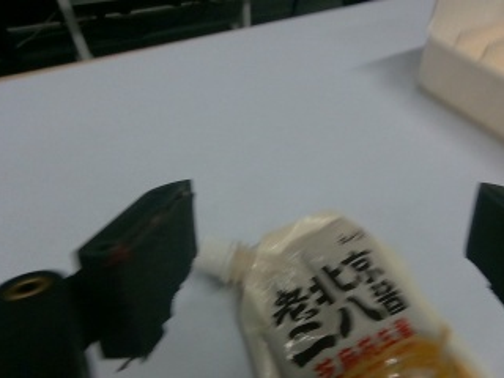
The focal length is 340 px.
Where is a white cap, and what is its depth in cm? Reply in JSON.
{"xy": [211, 262], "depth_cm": 16.3}
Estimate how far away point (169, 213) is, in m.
0.08
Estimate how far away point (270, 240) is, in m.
0.18
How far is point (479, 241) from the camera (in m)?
0.09
